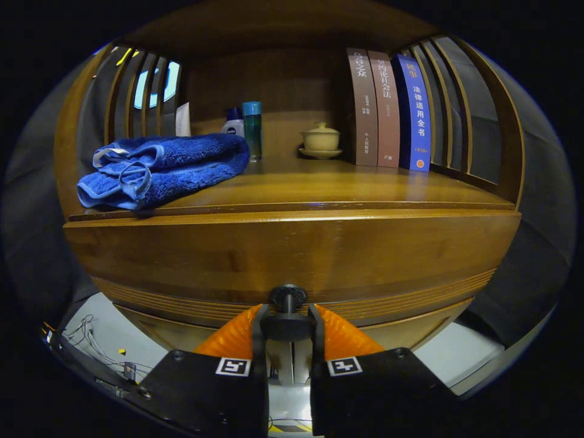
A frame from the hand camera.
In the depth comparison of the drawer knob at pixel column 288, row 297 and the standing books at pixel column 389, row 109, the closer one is the drawer knob.
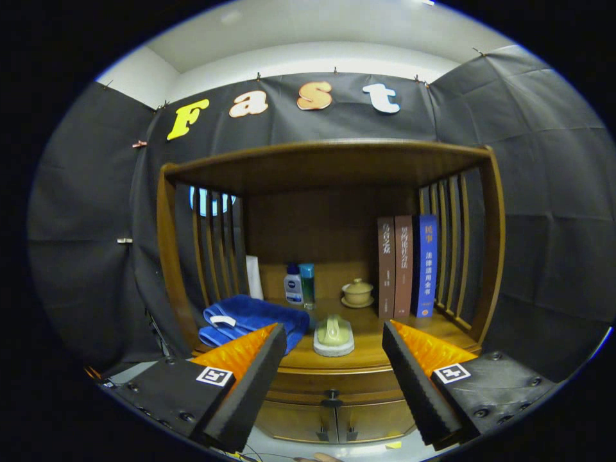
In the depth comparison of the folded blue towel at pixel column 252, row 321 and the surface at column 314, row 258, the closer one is the folded blue towel at pixel column 252, row 321.
